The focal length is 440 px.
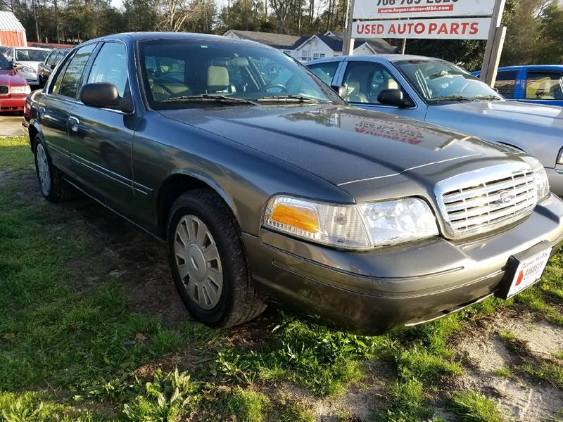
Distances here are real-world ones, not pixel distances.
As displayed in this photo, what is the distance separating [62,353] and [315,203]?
151cm

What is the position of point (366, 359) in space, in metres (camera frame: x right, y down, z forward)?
(0.44, 0.78, 2.29)

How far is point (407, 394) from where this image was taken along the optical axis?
201 centimetres

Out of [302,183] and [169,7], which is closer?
[302,183]

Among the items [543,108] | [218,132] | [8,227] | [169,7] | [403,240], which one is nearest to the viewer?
[403,240]

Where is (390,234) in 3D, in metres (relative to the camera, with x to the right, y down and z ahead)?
(0.45, 0.10, 1.81)

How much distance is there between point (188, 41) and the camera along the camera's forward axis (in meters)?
3.21

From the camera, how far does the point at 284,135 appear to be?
2.27 metres

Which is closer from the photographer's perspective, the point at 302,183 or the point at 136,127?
the point at 302,183

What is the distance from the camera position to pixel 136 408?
6.11 feet

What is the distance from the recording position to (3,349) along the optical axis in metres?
2.24

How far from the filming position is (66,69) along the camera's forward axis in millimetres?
4273

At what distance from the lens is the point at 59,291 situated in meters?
2.86

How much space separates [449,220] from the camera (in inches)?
74.9

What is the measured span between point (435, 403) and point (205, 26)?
62059mm

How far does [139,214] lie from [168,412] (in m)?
1.42

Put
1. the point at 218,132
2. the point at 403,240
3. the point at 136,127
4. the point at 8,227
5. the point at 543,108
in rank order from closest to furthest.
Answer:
the point at 403,240, the point at 218,132, the point at 136,127, the point at 8,227, the point at 543,108

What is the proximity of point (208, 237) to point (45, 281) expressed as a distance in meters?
1.43

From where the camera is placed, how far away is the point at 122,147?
113 inches

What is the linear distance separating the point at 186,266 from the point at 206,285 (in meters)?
0.20

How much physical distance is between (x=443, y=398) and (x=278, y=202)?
3.89ft

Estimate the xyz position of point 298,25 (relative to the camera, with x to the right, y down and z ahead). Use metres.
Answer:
(2.48, -27.82, 66.06)
